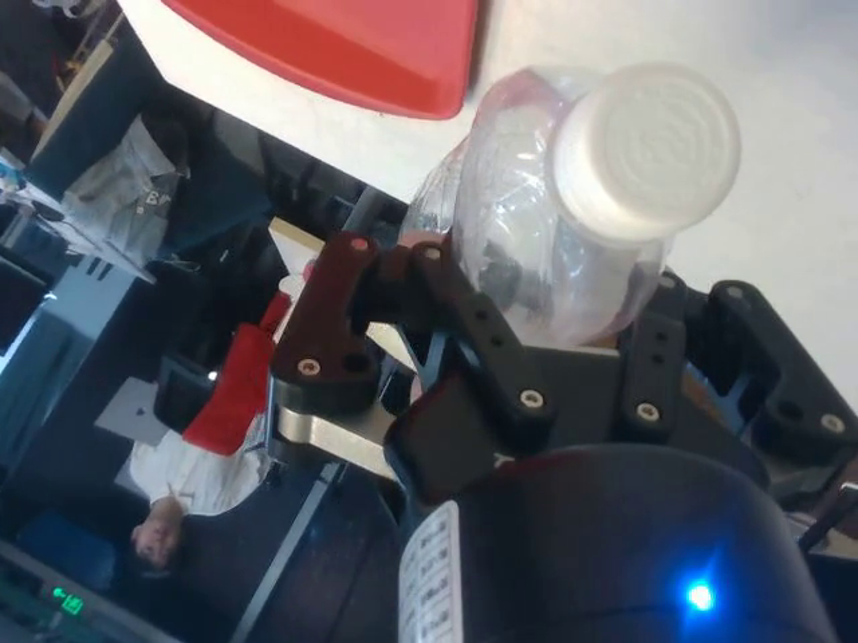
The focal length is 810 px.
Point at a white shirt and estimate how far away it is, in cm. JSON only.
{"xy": [209, 482], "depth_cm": 314.8}
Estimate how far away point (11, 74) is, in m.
2.13
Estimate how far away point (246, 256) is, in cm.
275.7
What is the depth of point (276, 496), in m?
4.86
